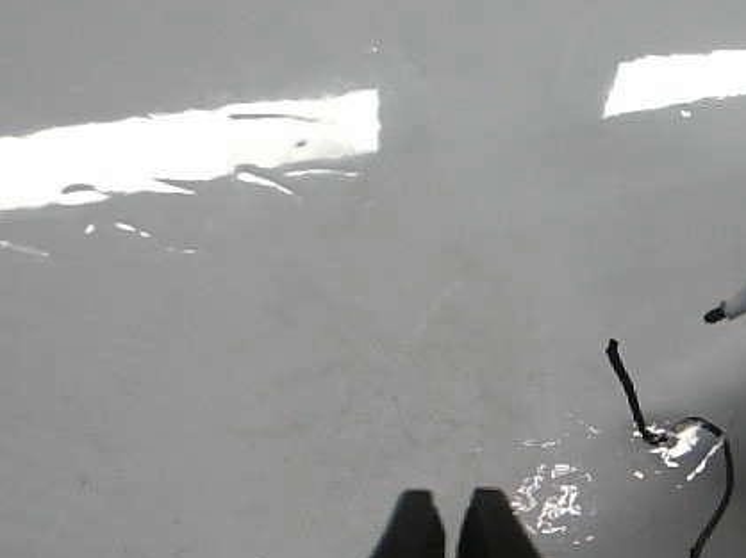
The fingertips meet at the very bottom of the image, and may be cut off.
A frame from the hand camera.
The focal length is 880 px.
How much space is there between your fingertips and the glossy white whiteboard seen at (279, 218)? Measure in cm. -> 19.7 centimeters
